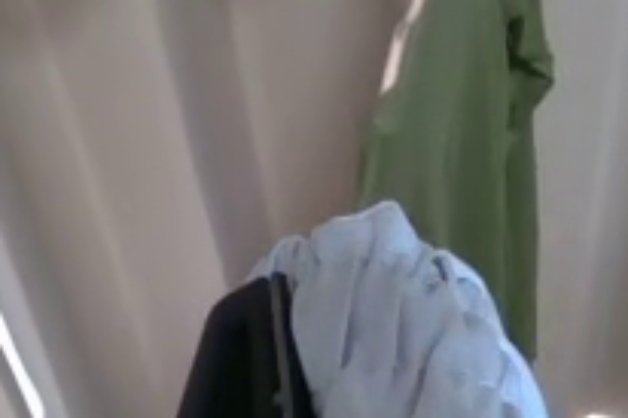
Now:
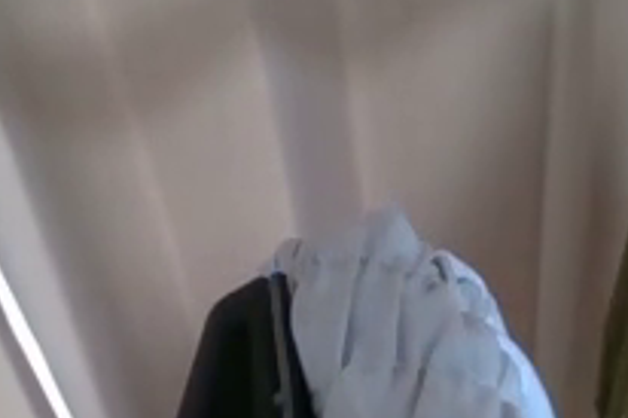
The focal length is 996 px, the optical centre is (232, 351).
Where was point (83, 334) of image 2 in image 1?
[5, 227]
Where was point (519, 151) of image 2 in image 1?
[379, 72]
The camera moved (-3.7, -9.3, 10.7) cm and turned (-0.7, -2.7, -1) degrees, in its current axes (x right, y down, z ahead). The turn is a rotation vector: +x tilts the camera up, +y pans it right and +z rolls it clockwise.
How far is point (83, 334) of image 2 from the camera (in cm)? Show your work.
Match in image 1: (5, 227)
Lens distortion: small
Corrected for the turn = (5, 227) rotated by (0.7, 2.7, 1) degrees = (56, 212)
Parallax in y = 212 − 334 = -122 px
Pixels from centre = 212 − 351 = -139 px
Depth = (focal length × move down − pixels from centre × move ahead) ÷ parallax = (996 × (-9.3) − (-139) × 10.7) ÷ (-122) = (-9262.8 − (-1487.3)) ÷ (-122) = -7775.5 ÷ (-122) = 63.7 cm
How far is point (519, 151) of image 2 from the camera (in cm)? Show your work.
Match in image 1: (379, 72)
Lens distortion: small
Corrected for the turn = (379, 72) rotated by (0.7, 2.7, 1) degrees = (433, 60)
Parallax in y = 60 − 151 = -91 px
Pixels from centre = 60 − 351 = -291 px
Depth = (focal length × move down − pixels from centre × move ahead) ÷ parallax = (996 × (-9.3) − (-291) × 10.7) ÷ (-91) = (-9262.8 − (-3113.7)) ÷ (-91) = -6149.1 ÷ (-91) = 67.6 cm
